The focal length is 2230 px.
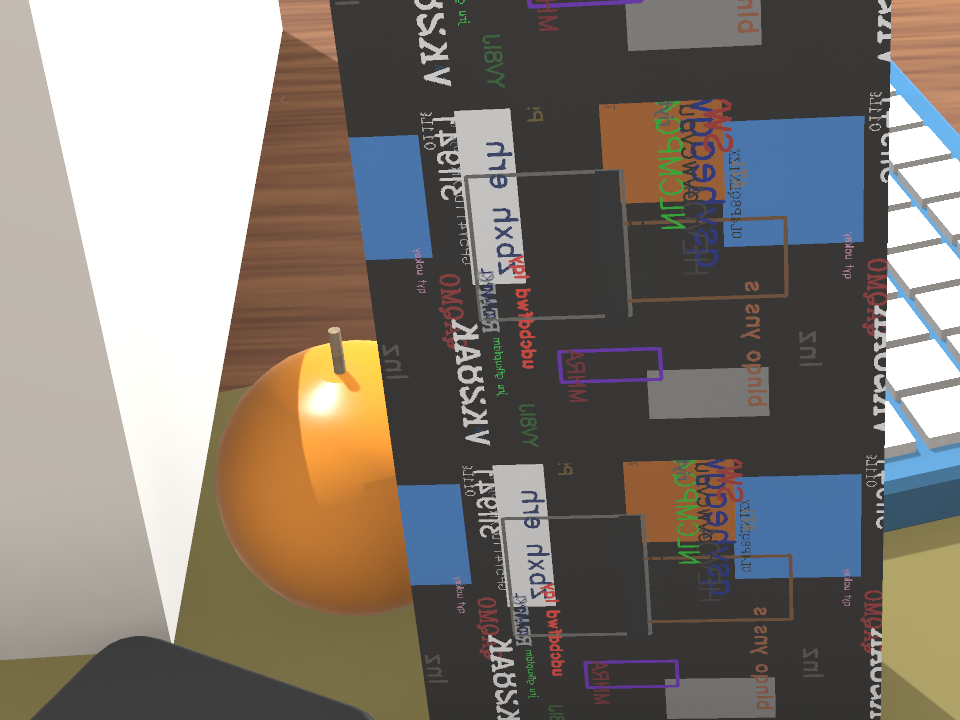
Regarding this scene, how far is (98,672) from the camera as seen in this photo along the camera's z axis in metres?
0.46

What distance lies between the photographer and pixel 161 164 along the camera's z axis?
502 mm

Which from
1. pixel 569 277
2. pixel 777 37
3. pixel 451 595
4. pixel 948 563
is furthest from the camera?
pixel 948 563

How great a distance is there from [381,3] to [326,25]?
0.39m

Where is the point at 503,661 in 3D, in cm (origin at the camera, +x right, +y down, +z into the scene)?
(0.4, 5.6, 41.5)

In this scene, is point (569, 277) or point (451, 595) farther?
point (451, 595)

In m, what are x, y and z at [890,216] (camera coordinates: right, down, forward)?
(0.103, -0.036, 0.562)

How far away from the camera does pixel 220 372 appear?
560mm

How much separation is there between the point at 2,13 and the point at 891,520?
0.712 ft

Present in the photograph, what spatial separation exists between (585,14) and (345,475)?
13.7 cm

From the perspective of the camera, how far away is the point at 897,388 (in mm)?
501

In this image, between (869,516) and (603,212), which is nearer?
(603,212)

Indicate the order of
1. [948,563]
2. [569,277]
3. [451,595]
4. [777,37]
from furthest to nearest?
1. [948,563]
2. [451,595]
3. [569,277]
4. [777,37]

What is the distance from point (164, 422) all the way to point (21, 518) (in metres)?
0.04

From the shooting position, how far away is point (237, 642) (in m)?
0.48

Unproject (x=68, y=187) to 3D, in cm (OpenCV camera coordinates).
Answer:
(-7.6, -3.2, 41.2)

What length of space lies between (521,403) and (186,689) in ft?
0.38

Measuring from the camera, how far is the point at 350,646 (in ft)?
1.55

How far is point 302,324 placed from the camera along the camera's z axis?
577mm

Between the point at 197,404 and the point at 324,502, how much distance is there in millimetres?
89

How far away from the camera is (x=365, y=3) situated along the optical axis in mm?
341

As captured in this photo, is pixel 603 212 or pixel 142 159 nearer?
pixel 603 212

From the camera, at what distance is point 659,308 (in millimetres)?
368
